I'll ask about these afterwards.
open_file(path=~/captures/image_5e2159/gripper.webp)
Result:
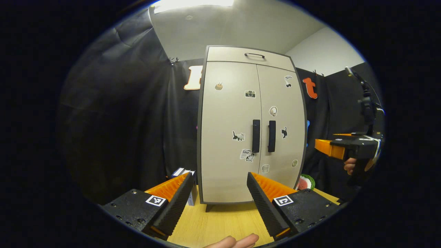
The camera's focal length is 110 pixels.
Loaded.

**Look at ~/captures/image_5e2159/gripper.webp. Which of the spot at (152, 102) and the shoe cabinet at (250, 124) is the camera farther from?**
The spot at (152, 102)

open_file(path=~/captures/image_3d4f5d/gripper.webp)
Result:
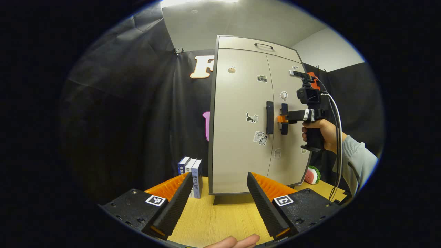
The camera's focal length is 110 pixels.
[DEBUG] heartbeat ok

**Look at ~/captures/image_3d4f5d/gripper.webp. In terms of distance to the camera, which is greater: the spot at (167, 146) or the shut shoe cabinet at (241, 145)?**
The spot at (167, 146)

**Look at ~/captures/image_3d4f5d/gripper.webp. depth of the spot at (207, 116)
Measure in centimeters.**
~80.2cm

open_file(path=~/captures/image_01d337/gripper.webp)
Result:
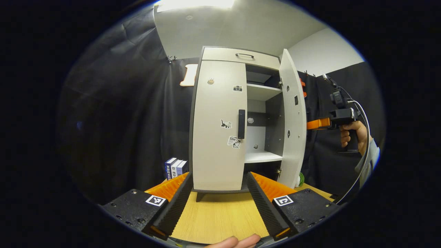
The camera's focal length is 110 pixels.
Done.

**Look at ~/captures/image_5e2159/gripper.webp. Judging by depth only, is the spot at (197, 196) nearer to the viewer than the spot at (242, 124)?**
No

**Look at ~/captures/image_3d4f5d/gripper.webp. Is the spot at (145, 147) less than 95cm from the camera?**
Yes

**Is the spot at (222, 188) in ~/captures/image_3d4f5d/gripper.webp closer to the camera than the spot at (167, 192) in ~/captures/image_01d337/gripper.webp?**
No

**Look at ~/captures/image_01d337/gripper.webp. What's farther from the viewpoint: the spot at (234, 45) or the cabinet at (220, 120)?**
The spot at (234, 45)

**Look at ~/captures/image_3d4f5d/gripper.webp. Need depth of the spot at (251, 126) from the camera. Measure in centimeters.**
~41.6cm

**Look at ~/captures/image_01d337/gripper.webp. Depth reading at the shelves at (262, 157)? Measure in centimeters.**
~58.4cm

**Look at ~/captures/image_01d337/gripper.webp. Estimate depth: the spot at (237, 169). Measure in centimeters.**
~49.3cm

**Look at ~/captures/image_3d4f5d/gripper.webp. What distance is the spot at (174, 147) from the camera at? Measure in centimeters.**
~84.2cm

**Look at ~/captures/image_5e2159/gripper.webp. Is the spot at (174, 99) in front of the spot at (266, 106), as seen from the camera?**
No

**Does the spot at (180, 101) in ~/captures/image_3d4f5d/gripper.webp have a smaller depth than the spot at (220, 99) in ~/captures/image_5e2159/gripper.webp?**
No

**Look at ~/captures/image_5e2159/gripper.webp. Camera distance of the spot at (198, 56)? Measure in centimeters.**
~91.2cm

